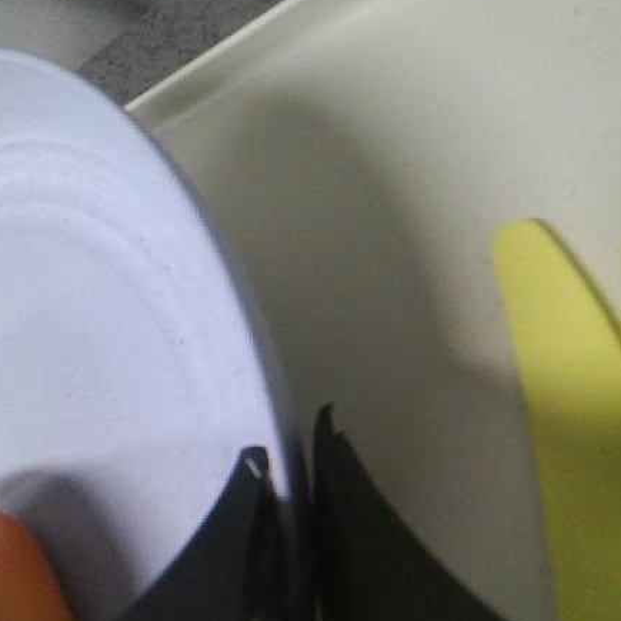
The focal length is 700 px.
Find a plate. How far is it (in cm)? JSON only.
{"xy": [54, 357], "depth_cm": 17.0}
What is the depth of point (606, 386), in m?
0.122
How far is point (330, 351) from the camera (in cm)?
17.4
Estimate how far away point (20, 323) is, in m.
0.179
